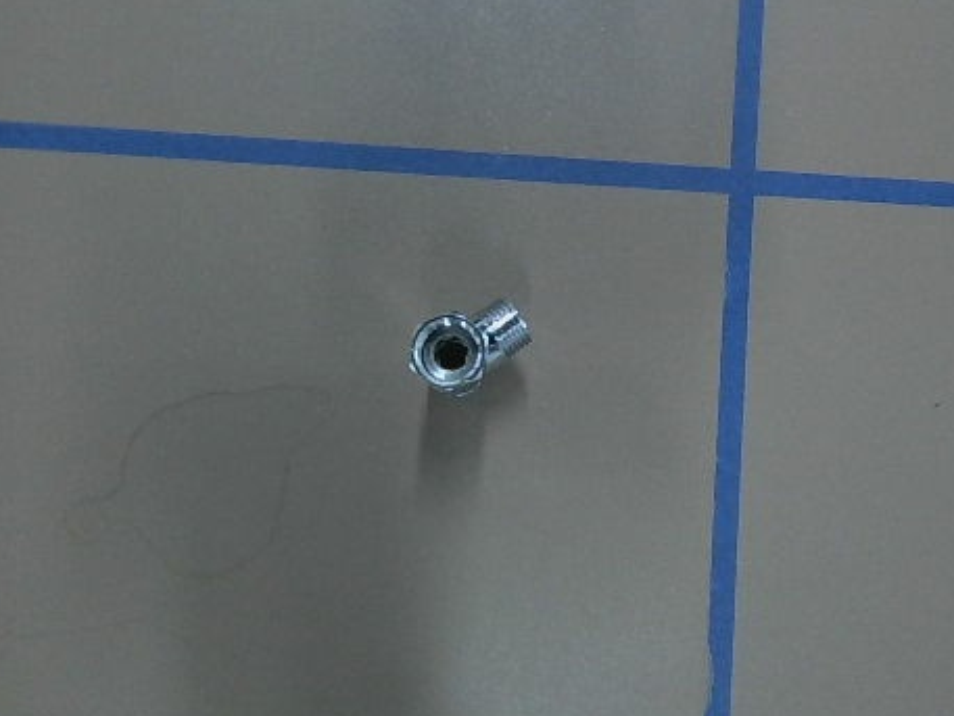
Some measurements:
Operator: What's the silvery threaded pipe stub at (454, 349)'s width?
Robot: ~23 millimeters
